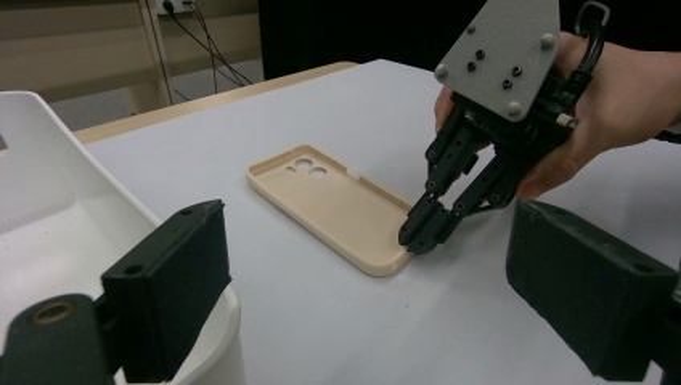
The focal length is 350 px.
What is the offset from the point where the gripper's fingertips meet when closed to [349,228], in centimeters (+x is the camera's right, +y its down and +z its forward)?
(-0.2, 2.1, 17.1)

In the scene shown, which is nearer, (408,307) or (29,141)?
(408,307)

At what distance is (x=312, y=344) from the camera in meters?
0.200

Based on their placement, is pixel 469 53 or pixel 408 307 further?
pixel 408 307

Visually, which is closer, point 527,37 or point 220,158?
point 527,37

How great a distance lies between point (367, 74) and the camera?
0.631m

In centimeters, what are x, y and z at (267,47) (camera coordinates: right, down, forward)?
(-31.2, -62.5, 148.9)

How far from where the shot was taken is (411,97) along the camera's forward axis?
1.788ft

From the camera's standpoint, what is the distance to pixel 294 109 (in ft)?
1.596

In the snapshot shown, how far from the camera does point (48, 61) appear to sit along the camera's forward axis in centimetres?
131.5

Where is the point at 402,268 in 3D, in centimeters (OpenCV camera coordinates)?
(4.5, 5.5, 25.2)

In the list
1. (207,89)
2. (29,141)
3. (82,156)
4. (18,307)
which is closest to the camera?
(82,156)

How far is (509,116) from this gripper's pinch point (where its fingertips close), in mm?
103

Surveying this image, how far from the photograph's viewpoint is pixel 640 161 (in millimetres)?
408

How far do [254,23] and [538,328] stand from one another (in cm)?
191.8

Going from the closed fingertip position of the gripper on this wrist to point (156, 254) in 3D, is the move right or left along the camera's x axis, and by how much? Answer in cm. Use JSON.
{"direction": "left", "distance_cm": 4.5}

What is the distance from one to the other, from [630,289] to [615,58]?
0.668 ft

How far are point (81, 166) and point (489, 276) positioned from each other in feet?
0.903

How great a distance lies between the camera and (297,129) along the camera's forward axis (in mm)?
436

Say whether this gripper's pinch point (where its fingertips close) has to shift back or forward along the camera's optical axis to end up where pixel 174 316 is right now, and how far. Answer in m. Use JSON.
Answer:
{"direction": "back", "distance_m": 0.044}

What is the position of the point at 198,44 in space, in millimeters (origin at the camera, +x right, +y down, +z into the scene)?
(-669, -704, 1636)

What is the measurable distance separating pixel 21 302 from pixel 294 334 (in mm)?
170

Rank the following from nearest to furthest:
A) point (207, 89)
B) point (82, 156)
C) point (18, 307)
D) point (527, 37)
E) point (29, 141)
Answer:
point (527, 37)
point (82, 156)
point (18, 307)
point (29, 141)
point (207, 89)

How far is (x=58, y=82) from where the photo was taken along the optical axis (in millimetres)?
1367

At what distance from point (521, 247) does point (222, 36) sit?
1895 millimetres

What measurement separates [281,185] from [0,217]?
0.699 feet

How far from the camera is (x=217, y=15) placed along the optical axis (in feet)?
5.373
